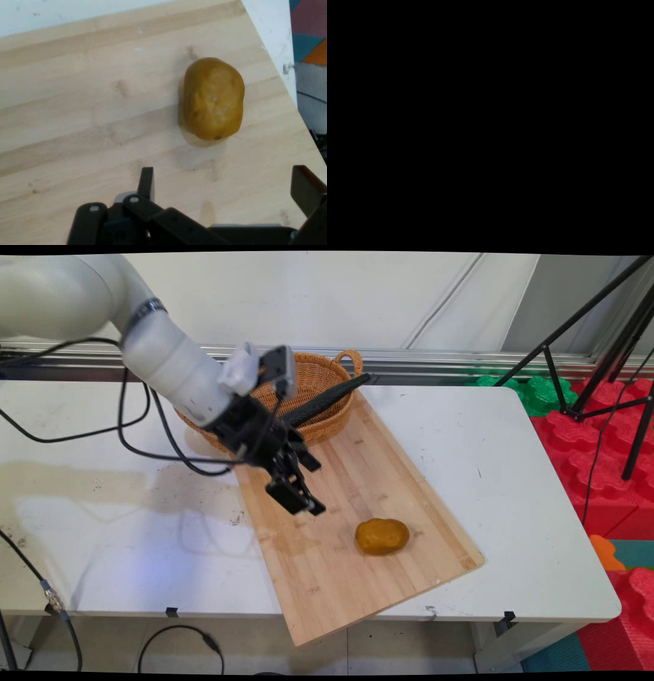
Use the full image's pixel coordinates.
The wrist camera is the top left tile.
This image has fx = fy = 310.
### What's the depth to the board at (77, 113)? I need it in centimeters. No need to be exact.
34

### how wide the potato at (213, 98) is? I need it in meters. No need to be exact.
0.06

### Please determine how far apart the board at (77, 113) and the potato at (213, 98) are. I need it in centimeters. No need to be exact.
15

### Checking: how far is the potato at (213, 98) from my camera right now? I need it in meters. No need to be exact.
0.30

